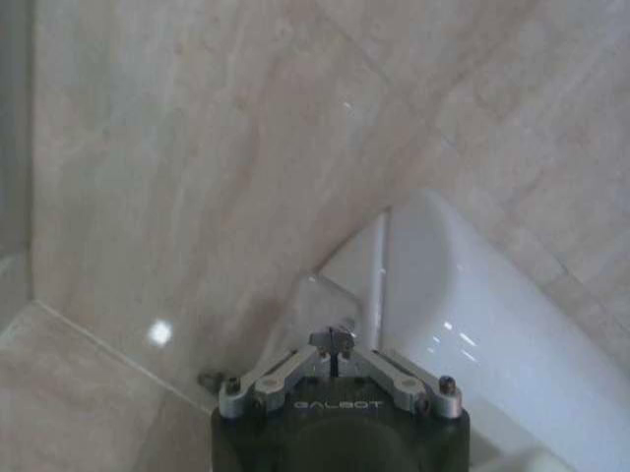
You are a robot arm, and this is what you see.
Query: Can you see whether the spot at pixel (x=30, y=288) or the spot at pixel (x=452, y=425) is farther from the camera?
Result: the spot at pixel (x=30, y=288)
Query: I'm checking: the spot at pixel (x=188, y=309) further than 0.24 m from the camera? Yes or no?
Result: yes
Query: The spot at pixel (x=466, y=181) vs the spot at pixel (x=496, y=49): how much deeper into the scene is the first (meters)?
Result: 0.055 m
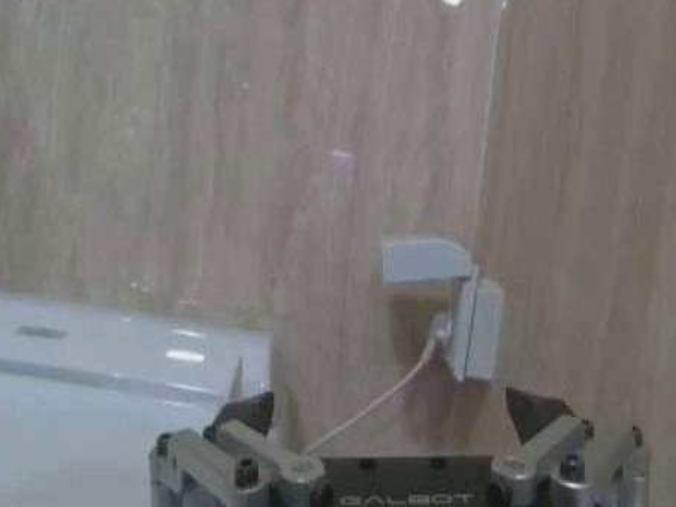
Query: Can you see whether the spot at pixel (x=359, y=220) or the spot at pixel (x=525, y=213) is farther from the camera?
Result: the spot at pixel (x=359, y=220)
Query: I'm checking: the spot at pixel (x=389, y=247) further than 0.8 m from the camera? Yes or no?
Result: no
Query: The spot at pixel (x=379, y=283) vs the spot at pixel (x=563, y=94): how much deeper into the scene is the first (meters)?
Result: 0.181 m
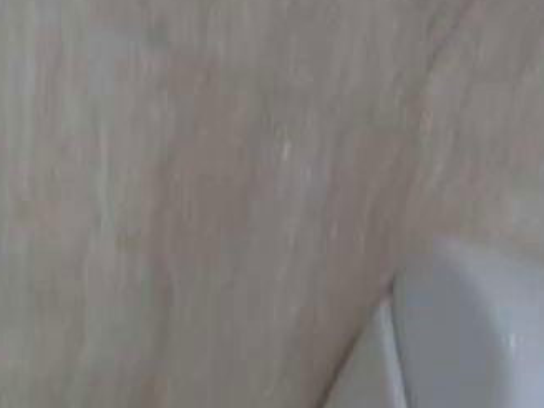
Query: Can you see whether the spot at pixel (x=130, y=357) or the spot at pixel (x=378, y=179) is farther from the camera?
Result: the spot at pixel (x=130, y=357)
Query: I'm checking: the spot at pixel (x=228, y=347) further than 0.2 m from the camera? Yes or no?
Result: yes
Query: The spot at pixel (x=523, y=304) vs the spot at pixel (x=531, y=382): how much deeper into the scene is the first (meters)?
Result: 0.041 m
